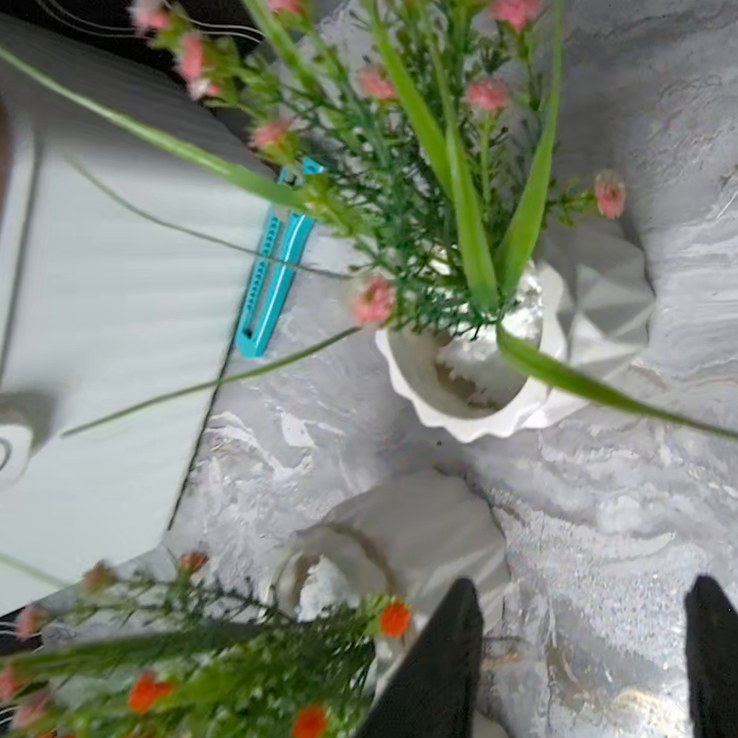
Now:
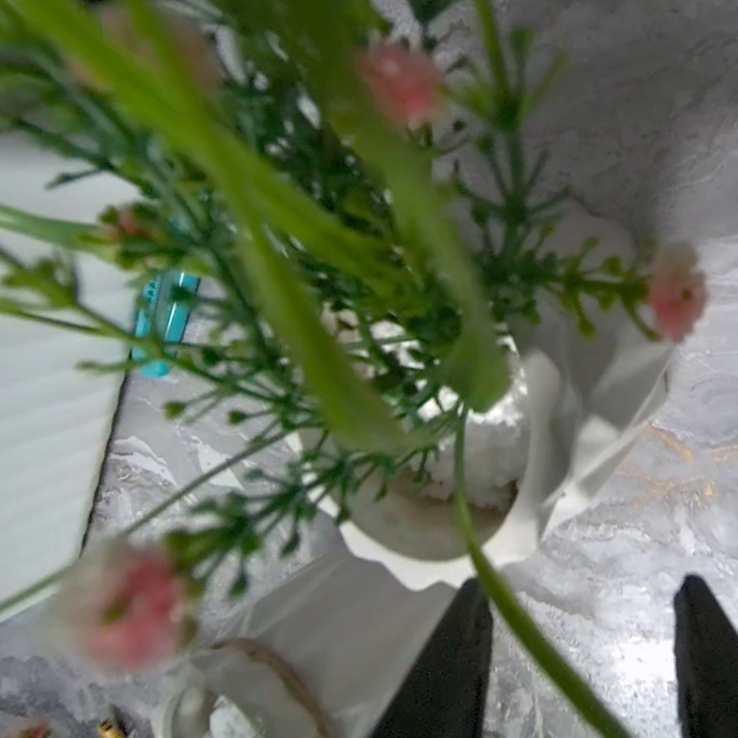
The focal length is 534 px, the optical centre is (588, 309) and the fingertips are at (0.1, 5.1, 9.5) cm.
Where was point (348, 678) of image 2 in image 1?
[408, 553]
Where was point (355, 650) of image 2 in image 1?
[413, 535]
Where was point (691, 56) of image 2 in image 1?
[661, 97]
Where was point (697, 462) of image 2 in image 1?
[670, 391]
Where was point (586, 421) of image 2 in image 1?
[579, 320]
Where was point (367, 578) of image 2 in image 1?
[421, 493]
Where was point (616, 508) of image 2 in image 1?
[612, 434]
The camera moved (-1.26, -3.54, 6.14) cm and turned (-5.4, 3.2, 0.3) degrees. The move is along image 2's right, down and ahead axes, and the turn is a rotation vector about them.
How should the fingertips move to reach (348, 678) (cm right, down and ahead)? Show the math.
Match in image 1: (408, 553)
Lens distortion: small
With the camera's turn undone = (408, 553) rotated by (5.4, -3.2, -0.3) degrees = (383, 500)
Parallax in y = 500 − 678 = -178 px
Pixels from centre = 500 − 309 = 191 px
Depth = (focal length × move down − pixels from centre × move ahead) / parallax = (534 × (-3.54) − 191 × 6.14) / (-178) = (-1890.36 − 1172.74) / (-178) = -3063.1 / (-178) = 17.2 cm
Right of the camera ≈ -7.7 cm
Down from the camera ≈ 11.1 cm
From the fingertips = (right, down, depth) − fingertips = (-7.7, 11.1, 17.2) − (0.1, 5.1, 9.5) = (-7.8, 6.0, 7.7) cm
If I closed now, would that point be between the fingertips? no
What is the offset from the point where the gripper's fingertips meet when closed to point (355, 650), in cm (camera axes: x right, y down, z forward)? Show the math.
Match in image 1: (413, 535)
Lens distortion: small
With the camera's turn undone = (413, 535) rotated by (5.4, -3.2, -0.3) degrees = (387, 482)
Parallax in y = 482 − 650 = -168 px
Pixels from centre = 482 − 309 = 173 px
Depth = (focal length × move down − pixels from centre × move ahead) / parallax = (534 × (-3.54) − 173 × 6.14) / (-168) = (-1890.36 − 1062.22) / (-168) = -2952.58 / (-168) = 17.6 cm
Right of the camera ≈ -7.7 cm
Down from the camera ≈ 10.5 cm
From the fingertips = (right, down, depth) − fingertips = (-7.7, 10.5, 17.6) − (0.1, 5.1, 9.5) = (-7.8, 5.4, 8.1) cm
If I closed now, would that point be between the fingertips? no
